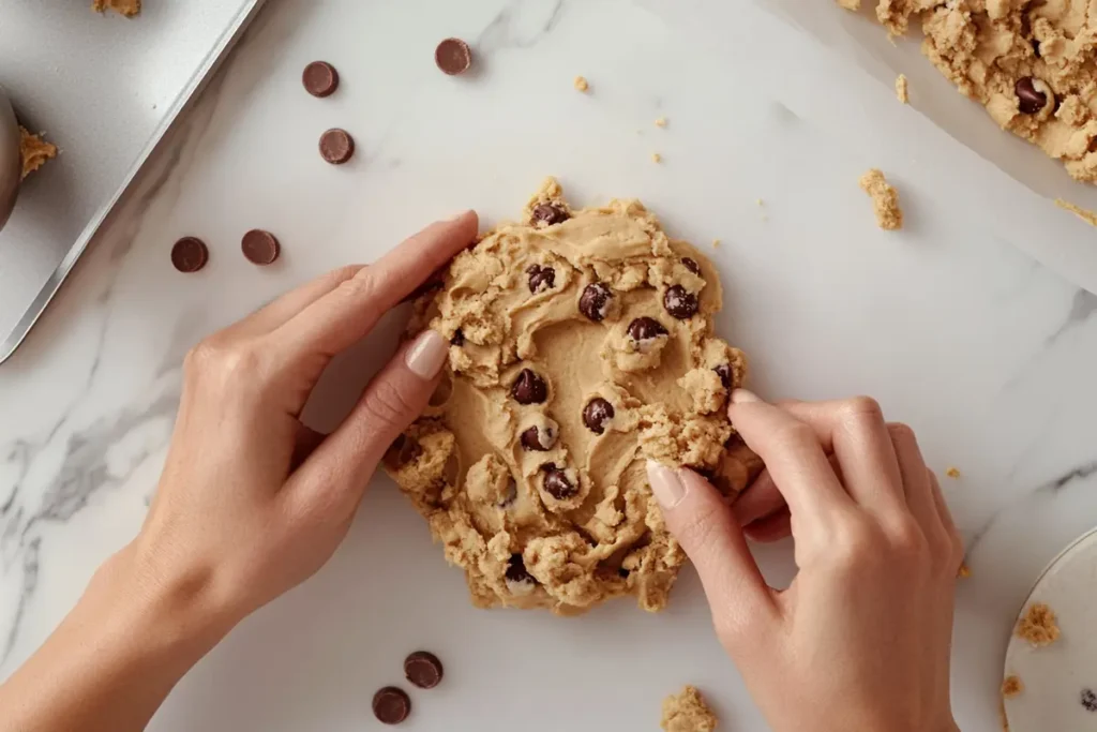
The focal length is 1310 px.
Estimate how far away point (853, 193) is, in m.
0.488
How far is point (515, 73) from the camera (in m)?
0.485
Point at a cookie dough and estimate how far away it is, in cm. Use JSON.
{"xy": [570, 406], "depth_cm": 46.5}
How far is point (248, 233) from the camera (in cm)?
48.2
